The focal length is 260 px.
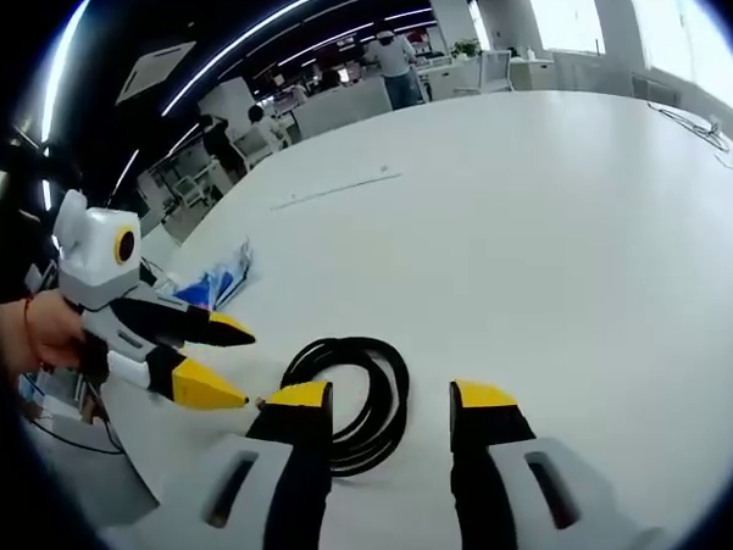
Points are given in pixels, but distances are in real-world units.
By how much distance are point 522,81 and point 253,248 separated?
3.178m

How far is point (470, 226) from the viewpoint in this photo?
259mm

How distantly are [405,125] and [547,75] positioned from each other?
112.34 inches

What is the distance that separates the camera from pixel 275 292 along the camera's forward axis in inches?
12.16

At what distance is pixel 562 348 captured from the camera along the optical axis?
139 millimetres

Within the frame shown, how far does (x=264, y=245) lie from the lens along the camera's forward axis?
40.9cm

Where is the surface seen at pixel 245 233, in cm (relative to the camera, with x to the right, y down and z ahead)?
(-25.1, -8.3, 48.8)

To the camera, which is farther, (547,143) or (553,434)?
(547,143)

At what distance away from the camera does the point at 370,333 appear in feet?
0.710

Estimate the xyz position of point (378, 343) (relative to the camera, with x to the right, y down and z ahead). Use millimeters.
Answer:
(9, 53, 196)

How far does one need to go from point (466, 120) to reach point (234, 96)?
18.550 ft

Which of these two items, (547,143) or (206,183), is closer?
(547,143)

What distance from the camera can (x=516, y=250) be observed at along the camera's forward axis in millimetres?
213

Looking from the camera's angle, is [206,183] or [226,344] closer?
[226,344]

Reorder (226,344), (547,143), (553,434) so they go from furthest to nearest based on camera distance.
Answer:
(547,143)
(226,344)
(553,434)

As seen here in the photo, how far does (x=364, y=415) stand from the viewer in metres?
0.158

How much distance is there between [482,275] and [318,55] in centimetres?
355.3

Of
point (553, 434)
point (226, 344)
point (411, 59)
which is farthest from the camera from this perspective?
point (411, 59)

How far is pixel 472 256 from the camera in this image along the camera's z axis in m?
0.230

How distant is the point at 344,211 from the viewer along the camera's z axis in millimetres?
382

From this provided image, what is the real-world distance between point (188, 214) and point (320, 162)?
4.714m

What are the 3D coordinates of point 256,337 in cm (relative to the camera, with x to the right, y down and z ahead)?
(-12.4, 7.0, 26.6)

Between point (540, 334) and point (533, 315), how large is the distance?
0.018 meters
